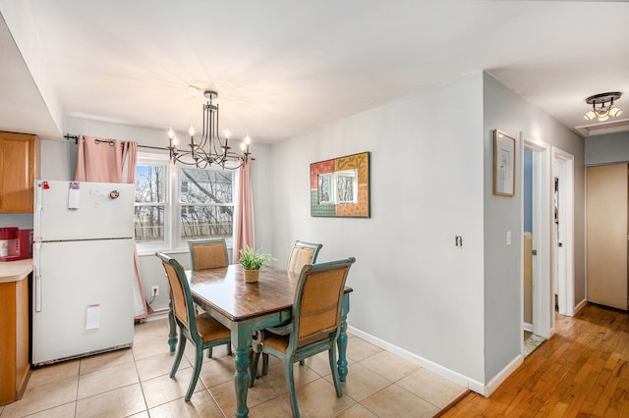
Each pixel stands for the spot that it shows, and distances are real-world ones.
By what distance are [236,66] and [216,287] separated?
1.74 metres

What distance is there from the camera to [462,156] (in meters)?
2.46

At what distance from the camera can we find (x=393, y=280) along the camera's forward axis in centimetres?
298

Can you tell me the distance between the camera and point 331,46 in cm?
200

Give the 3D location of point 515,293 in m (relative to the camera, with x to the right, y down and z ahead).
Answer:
(1.77, 0.75, 2.72)

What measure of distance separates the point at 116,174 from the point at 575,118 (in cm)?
527

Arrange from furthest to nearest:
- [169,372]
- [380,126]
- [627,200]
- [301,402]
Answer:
1. [627,200]
2. [380,126]
3. [169,372]
4. [301,402]

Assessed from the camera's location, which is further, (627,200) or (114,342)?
(627,200)

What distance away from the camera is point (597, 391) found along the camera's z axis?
7.86 feet

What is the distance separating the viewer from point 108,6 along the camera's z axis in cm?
159

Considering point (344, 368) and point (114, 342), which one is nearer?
point (344, 368)

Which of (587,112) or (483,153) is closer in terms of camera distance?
(483,153)

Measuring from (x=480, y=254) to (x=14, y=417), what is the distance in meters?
3.45

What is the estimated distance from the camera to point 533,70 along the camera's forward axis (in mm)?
2305

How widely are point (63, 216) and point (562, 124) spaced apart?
5.41m

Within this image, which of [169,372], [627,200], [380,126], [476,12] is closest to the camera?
[476,12]

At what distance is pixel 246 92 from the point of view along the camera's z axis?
2.77 meters

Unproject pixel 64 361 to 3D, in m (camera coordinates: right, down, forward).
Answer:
(-2.27, 1.39, 2.81)

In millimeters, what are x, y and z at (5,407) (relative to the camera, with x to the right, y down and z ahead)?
(-2180, 1404, 2178)

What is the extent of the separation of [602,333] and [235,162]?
5.08m

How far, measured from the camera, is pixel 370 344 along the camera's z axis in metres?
3.17

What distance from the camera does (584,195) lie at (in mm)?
4359

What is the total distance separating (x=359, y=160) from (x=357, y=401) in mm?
2231
